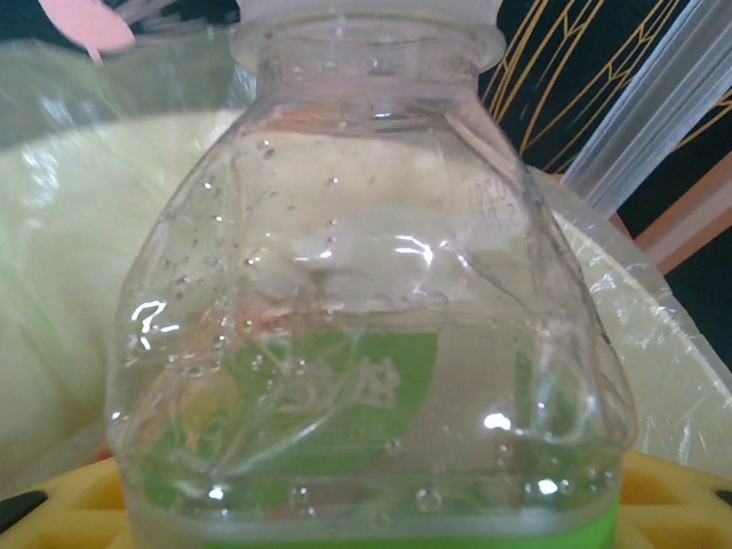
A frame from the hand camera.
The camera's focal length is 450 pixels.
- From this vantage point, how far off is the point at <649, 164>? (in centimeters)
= 36.8
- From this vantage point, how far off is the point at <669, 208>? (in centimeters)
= 36.7
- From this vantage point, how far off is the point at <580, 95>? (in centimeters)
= 34.7
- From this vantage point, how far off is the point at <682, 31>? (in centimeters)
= 30.2
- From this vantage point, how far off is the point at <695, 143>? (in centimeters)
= 33.9
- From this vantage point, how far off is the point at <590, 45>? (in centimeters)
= 30.9
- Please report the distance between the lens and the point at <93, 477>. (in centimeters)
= 6.8
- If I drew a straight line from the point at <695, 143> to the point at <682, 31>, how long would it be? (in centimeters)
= 8.3
